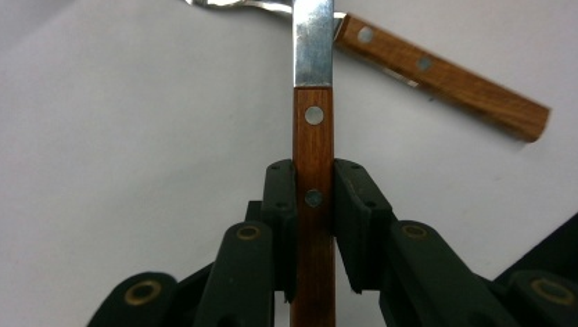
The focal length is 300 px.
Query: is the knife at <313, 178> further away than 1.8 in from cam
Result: yes
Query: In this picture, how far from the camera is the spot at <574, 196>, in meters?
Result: 0.138 m
